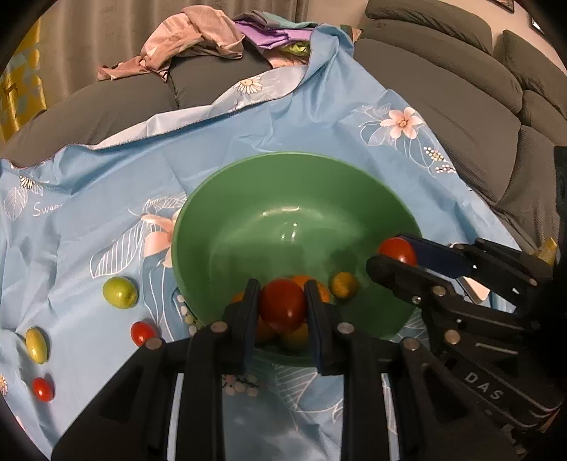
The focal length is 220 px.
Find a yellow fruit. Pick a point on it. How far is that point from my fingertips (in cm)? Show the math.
Where the fingertips would meet: at (283, 288), depth ≈ 13.1 cm
Yellow fruit: at (345, 285), depth ≈ 19.0 cm
Forward = object depth − fingertip depth = 19.0 − 13.1 = 5.9 cm
Right of the fingertips ≈ 5.7 cm
Down from the fingertips ≈ 1.4 cm
Distance = √(forward² + right² + down²) = √(5.9² + 5.7² + 1.4²) = 8.3 cm
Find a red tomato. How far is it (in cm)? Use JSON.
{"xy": [282, 298], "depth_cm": 10.2}
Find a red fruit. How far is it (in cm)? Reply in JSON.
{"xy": [140, 332], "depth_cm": 14.6}
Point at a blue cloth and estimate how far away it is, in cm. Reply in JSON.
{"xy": [347, 106], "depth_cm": 51.1}
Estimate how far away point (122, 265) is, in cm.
19.0
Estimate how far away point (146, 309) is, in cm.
18.0
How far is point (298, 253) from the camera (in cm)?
23.8
